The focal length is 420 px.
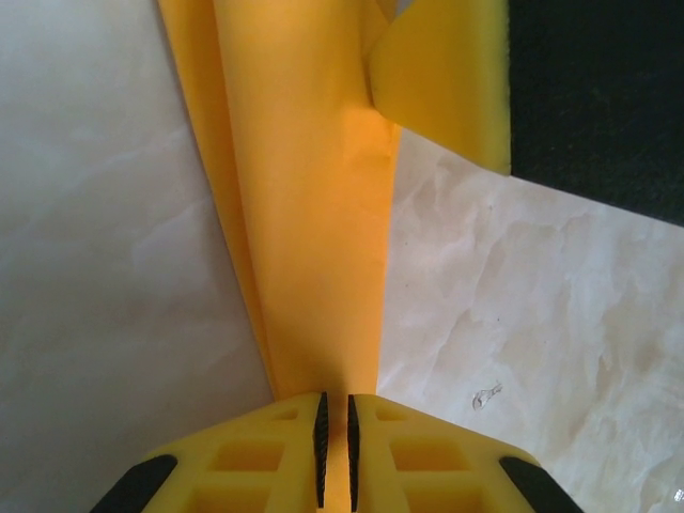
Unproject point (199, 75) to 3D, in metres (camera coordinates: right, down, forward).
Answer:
(-0.024, -0.033, 0.075)

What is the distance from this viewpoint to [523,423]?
0.478 ft

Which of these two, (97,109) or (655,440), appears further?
(655,440)

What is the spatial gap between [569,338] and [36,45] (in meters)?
0.173

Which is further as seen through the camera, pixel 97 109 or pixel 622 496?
pixel 622 496

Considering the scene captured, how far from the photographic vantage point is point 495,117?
0.202 ft

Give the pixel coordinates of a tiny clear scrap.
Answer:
(486, 399)

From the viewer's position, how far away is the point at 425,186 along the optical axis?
0.109 meters

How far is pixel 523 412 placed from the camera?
0.475 ft

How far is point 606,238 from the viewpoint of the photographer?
0.534 feet

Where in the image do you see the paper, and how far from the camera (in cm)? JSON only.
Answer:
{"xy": [310, 214], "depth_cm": 8.8}

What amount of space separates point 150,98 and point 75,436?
0.197 feet

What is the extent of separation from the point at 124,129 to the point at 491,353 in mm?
116

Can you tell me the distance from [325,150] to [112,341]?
55 mm

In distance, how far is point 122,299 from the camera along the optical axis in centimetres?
7.4

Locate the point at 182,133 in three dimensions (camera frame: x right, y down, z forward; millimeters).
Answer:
(-28, -23, 76)

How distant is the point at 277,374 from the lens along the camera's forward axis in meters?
0.090

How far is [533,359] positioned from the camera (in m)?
0.145

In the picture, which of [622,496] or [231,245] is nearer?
[231,245]
